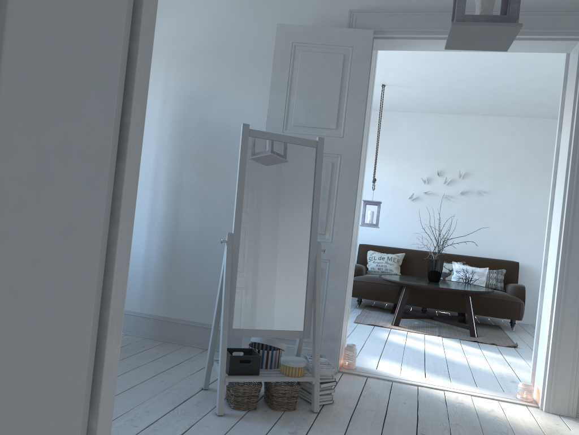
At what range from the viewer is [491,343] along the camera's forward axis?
5072 mm

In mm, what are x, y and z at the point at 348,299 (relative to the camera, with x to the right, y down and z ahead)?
(426, 527, 3613)

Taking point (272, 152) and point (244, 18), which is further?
point (244, 18)

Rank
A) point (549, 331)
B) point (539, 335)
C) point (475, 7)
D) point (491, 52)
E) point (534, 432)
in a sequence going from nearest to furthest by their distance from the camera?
point (475, 7) → point (534, 432) → point (549, 331) → point (539, 335) → point (491, 52)

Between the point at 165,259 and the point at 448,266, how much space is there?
4147mm

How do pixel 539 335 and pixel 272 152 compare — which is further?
pixel 539 335

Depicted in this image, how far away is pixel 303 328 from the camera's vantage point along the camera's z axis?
278cm

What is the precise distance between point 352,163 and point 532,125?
4.63m

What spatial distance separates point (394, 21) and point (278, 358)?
7.67 feet

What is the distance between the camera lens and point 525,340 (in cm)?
552

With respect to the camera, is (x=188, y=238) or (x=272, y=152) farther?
(x=188, y=238)

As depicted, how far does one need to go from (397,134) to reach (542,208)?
2222mm

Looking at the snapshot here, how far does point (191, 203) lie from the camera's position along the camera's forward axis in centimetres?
380

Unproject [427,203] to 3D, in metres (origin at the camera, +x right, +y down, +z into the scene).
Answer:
(1.98, -0.33, 7.20)

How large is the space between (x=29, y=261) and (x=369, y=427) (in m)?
2.25

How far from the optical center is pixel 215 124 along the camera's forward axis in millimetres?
3766

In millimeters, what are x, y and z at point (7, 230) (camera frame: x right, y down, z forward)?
(-328, 5, 583)

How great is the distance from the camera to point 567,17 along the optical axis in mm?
3121

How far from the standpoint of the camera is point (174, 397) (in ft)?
8.69

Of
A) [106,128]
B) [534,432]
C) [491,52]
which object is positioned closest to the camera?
[106,128]

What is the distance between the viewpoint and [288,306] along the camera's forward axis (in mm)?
2758

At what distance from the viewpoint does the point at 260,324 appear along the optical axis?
2.70 metres

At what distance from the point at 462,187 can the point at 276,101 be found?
444 cm
